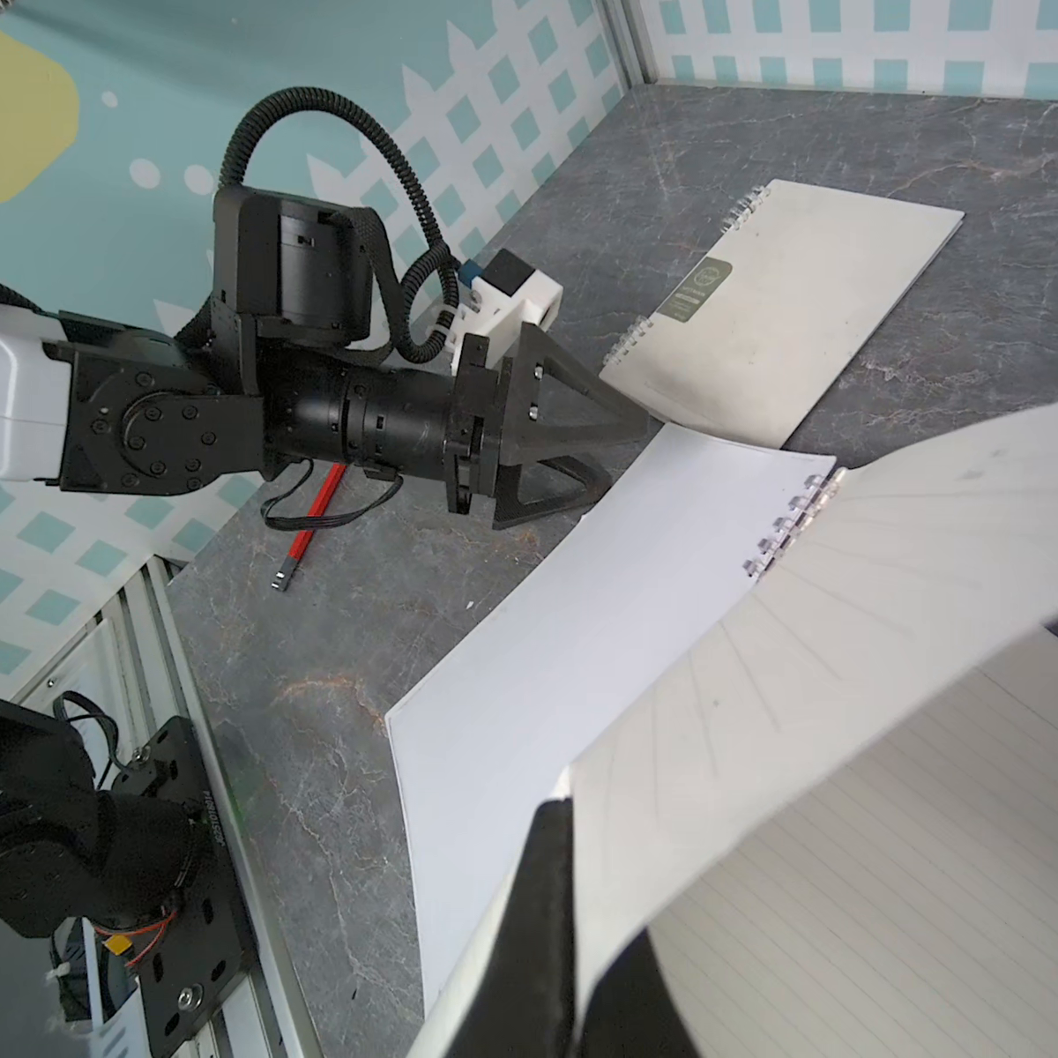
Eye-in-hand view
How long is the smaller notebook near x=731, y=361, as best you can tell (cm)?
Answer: About 22.1 centimeters
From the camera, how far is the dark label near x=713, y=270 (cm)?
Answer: About 46.7 centimeters
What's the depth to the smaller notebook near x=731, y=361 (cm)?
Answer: About 41.6 centimeters
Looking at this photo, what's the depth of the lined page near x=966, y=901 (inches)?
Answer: About 8.9 inches
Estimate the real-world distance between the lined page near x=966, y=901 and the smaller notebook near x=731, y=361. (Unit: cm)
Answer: About 30.6 centimeters
